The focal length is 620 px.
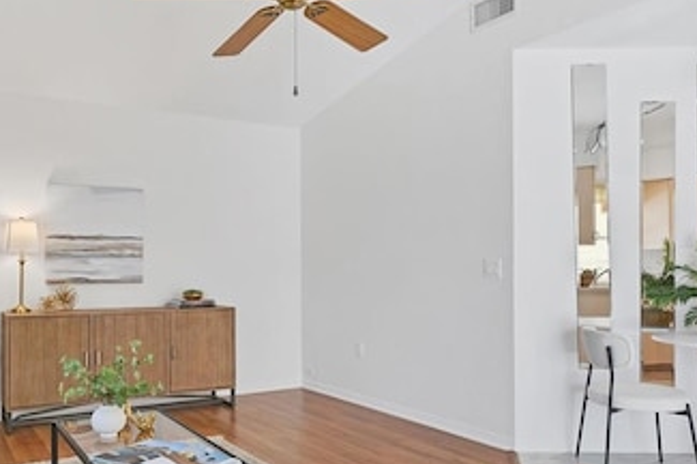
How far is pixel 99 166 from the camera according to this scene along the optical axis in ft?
15.5

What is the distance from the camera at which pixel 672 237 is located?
4.25 metres

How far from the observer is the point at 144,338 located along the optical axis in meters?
4.53

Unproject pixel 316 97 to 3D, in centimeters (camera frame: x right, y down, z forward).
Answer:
(-32, -115, 543)

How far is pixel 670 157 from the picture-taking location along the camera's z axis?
4.30 metres

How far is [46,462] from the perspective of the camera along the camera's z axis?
10.7 feet

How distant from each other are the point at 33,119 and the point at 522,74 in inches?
137

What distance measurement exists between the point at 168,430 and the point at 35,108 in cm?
309

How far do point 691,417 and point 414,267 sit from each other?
1.88 metres

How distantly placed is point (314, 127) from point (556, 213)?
7.97ft

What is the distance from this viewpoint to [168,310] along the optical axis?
469cm

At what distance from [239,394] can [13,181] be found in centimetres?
260

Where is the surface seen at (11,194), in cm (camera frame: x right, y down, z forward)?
(-255, -29, 431)

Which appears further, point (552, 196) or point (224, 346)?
point (224, 346)

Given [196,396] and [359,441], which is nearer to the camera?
[359,441]

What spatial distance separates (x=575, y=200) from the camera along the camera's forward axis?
423cm

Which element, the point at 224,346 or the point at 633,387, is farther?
the point at 224,346

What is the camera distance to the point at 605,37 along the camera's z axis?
161 inches

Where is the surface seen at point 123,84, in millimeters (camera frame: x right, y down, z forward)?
(-1743, -1128, 4567)

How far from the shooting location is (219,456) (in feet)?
7.20

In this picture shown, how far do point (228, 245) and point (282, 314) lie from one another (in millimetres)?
852
